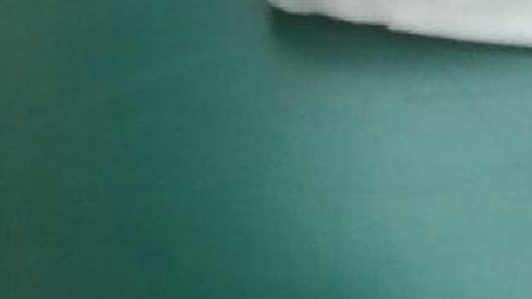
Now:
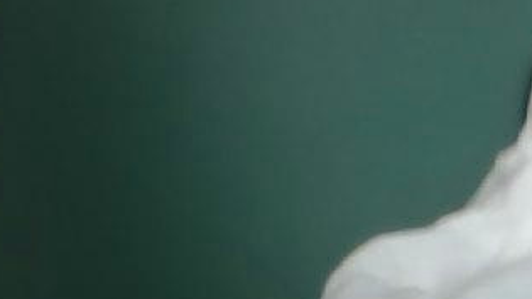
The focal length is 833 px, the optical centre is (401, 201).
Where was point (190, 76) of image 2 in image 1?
out of view
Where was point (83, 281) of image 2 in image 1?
out of view
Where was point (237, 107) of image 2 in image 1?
out of view
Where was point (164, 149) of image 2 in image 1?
out of view
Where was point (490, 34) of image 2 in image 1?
out of view
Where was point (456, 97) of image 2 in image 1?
out of view
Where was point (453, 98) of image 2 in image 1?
out of view
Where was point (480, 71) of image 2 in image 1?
out of view
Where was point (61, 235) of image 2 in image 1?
out of view
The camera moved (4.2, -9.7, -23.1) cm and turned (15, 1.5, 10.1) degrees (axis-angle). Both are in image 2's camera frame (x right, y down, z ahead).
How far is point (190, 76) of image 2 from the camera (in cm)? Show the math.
Same point in image 1: out of view, so can't triangulate
Estimated depth ≈ 44.3 cm
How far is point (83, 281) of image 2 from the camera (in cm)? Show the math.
Same point in image 1: out of view, so can't triangulate
Estimated depth ≈ 39.4 cm
